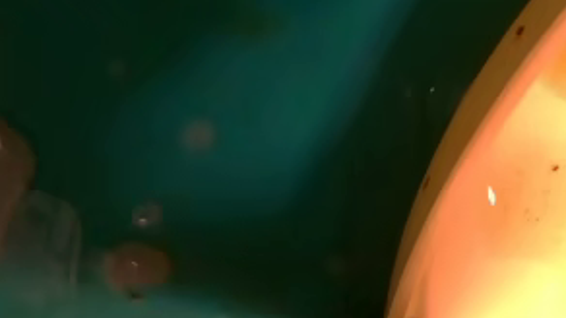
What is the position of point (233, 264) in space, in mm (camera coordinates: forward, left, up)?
(89, 6, -14)

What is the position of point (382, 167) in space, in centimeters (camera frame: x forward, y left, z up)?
(8.1, -1.3, -0.1)

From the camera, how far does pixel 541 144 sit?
0.08 metres

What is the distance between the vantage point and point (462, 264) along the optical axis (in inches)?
3.46

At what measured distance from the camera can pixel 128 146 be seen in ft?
0.26

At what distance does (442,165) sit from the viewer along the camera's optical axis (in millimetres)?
81

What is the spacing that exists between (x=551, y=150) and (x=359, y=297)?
35 millimetres

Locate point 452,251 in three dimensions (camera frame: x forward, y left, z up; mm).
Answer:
(87, -24, -13)

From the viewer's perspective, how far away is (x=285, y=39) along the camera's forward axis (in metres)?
0.07

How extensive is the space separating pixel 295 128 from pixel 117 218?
26 mm

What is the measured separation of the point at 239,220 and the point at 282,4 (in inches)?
1.18

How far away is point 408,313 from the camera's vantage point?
88 millimetres

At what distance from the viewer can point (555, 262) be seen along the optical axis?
8.9 centimetres

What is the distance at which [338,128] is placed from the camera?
3.06 inches

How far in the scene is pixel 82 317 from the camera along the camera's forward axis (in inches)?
3.63

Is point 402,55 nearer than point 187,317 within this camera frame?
Yes

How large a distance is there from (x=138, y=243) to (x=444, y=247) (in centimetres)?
4.1

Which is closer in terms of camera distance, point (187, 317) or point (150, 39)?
point (150, 39)

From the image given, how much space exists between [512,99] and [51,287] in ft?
0.21
